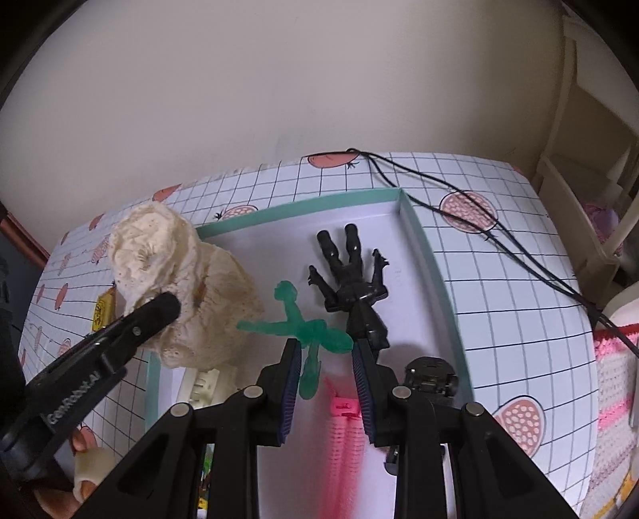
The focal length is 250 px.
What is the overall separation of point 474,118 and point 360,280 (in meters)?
0.315

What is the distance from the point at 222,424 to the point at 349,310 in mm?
115

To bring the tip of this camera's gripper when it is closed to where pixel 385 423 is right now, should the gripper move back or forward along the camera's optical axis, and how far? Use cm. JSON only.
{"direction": "back", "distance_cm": 6.0}

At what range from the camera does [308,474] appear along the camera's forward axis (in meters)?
0.127

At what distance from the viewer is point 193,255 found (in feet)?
0.425

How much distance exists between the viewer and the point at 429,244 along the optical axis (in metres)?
0.166

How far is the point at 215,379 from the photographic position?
0.476ft

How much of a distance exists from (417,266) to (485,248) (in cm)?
7.5

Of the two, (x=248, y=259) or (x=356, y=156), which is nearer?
(x=248, y=259)

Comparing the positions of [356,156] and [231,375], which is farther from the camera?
[356,156]

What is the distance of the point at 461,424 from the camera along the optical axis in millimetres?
62

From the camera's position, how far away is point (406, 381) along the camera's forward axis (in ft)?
0.426

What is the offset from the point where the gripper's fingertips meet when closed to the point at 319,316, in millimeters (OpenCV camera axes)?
(-5, -10, 55)

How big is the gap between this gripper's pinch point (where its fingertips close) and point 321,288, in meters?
0.056

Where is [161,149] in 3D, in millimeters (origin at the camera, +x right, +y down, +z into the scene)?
(-277, -226, 307)

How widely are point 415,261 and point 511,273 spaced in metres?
0.096

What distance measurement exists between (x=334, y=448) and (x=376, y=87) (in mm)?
376

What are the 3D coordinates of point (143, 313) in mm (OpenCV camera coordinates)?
(-94, 17, 102)

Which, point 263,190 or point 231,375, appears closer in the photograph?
point 231,375

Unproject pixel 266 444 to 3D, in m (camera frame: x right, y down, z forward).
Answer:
(-0.019, 0.054, 0.066)

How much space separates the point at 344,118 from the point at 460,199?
19.3cm

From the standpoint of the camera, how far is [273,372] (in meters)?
0.092

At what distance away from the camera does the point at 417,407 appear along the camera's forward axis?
0.069m

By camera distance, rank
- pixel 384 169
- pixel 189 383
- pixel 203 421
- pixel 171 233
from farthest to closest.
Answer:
pixel 384 169
pixel 189 383
pixel 171 233
pixel 203 421

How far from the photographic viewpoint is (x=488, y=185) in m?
0.229

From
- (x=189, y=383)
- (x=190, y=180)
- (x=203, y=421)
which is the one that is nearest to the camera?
(x=203, y=421)

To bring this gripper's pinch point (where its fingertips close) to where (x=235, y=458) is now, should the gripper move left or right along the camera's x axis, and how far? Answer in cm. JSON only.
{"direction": "left", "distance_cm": 2.5}
